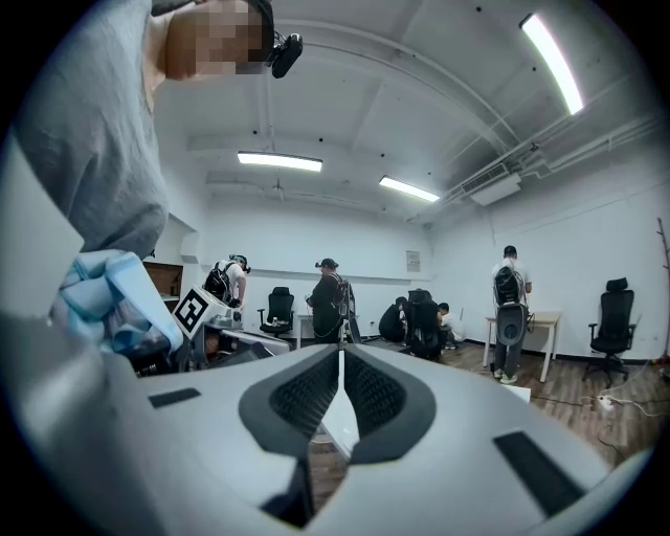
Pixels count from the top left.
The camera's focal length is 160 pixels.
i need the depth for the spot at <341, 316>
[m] 1.56 m
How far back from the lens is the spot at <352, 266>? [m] 3.41 m
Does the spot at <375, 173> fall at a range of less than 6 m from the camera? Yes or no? yes
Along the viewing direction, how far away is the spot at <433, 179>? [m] 2.68 m
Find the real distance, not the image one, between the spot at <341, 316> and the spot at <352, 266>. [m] 1.94 m
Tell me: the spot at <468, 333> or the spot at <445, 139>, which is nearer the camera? the spot at <445, 139>
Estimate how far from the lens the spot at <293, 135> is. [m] 1.95 m
